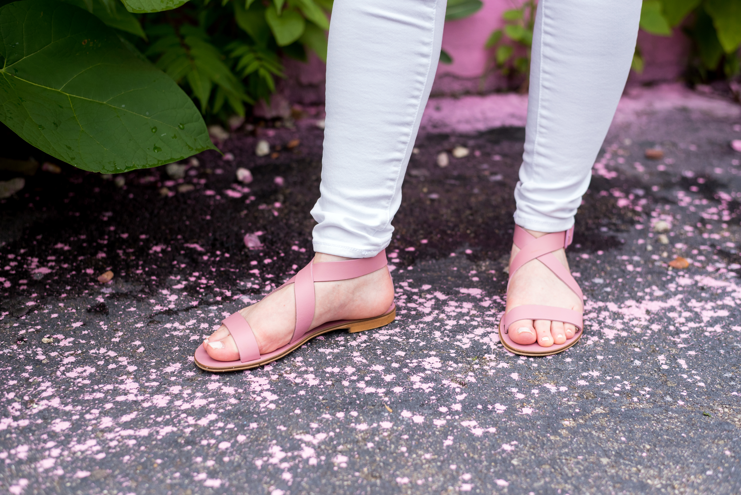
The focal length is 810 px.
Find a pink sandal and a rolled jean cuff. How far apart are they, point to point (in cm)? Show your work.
Pink sandal: pixel (301, 315), depth ≈ 91.2 cm
Rolled jean cuff: pixel (344, 250), depth ≈ 91.0 cm
Offset in the image plane ≈ 8.9 cm
Depth offset = 91.2 − 91.0 = 0.2 cm
Straight-line distance = √(offset in the image plane² + depth offset²) = √(8.9² + 0.2²) = 8.9 cm
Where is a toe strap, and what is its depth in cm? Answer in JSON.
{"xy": [543, 315], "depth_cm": 95.9}
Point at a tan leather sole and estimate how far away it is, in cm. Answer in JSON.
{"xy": [305, 338], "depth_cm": 93.8}
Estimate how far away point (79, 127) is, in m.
0.936
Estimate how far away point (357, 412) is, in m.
0.839
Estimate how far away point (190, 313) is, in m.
1.005
